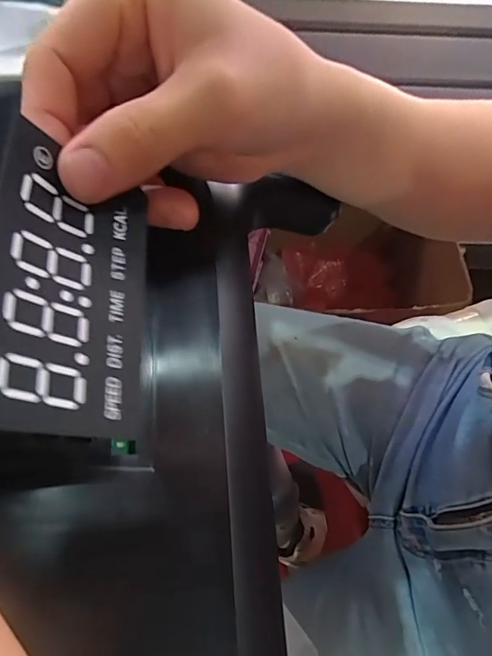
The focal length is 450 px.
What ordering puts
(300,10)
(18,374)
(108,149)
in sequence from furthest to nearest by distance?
(300,10) → (108,149) → (18,374)

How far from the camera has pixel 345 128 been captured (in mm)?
211

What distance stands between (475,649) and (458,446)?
0.147 m

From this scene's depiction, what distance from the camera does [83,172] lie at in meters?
0.146

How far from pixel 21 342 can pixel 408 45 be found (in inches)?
16.38

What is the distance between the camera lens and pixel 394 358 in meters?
0.446

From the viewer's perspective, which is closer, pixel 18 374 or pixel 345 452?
pixel 18 374

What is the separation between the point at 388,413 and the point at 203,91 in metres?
0.352

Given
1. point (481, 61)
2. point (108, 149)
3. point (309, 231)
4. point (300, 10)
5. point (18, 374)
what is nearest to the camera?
point (18, 374)

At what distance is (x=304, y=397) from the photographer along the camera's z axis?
1.444 feet

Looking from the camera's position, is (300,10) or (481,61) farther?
(481,61)

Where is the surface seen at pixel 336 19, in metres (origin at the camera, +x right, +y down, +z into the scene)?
(0.068, -0.235, 0.389)

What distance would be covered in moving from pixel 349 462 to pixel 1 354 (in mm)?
387

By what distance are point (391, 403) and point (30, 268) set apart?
1.223 feet

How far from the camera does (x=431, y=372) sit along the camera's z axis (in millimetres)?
433

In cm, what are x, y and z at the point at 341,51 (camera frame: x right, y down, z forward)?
(7.5, -22.2, 40.6)

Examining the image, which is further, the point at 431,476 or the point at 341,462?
the point at 341,462

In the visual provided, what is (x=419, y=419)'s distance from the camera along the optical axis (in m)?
0.410

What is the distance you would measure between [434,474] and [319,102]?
30.8 centimetres

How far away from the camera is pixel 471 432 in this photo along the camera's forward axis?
0.350 m

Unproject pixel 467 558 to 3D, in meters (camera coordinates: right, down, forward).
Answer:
(0.149, 0.158, 0.300)

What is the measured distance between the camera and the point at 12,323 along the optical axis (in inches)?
4.76

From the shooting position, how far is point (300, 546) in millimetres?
650
